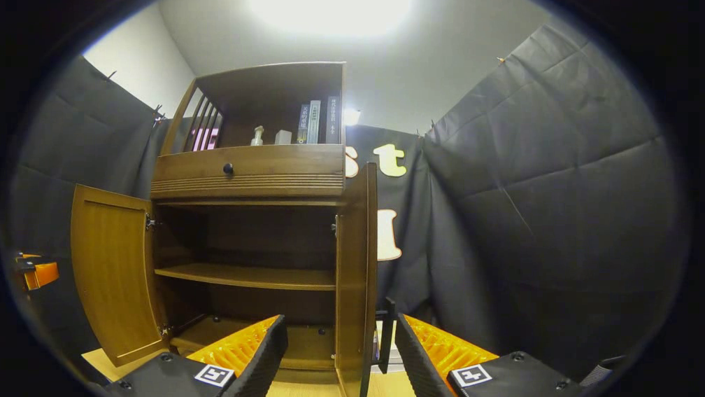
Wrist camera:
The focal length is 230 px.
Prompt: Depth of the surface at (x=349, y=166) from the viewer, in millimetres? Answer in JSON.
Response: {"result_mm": 1399}

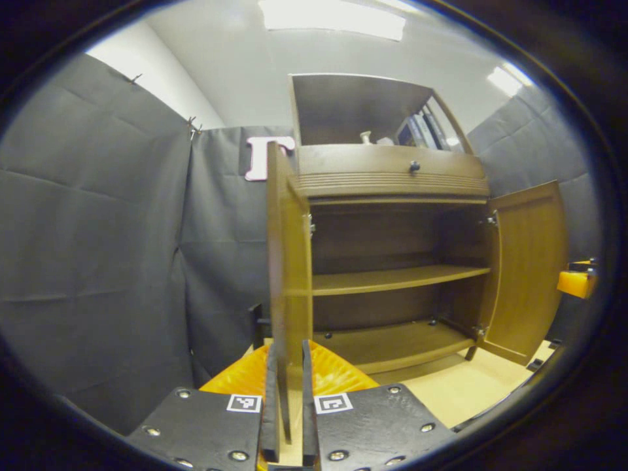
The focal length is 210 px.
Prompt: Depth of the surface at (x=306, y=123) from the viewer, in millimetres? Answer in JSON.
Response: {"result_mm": 813}

